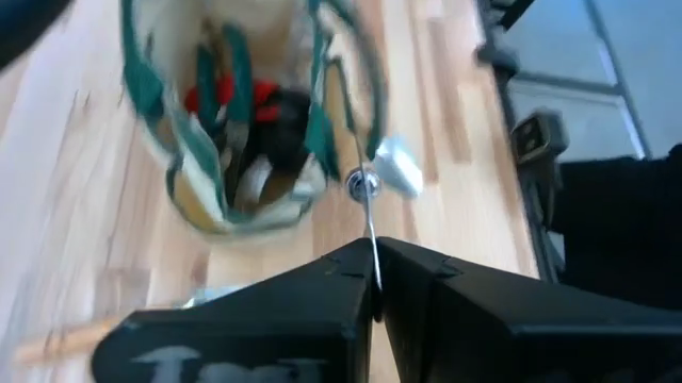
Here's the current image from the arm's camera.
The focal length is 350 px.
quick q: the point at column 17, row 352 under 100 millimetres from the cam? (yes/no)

no

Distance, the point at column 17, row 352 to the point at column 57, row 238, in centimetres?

~8.3 centimetres

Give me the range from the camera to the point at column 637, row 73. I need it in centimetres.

~189.6 centimetres

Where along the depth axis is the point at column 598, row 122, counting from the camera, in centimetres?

~169.1 centimetres

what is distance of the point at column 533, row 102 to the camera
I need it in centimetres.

~164.2 centimetres

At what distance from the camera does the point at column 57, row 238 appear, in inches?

~10.6 inches

